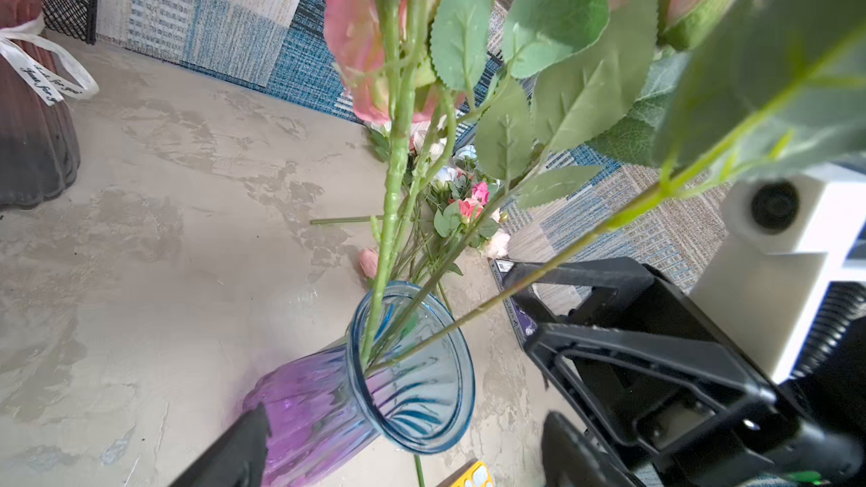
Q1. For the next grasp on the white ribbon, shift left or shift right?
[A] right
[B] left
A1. [B]

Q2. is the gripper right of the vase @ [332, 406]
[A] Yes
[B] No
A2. [A]

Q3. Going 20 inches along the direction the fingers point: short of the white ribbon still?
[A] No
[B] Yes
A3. [A]

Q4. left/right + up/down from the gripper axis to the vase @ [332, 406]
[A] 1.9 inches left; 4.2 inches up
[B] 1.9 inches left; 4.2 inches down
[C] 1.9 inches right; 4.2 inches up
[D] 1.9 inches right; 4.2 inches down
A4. [B]

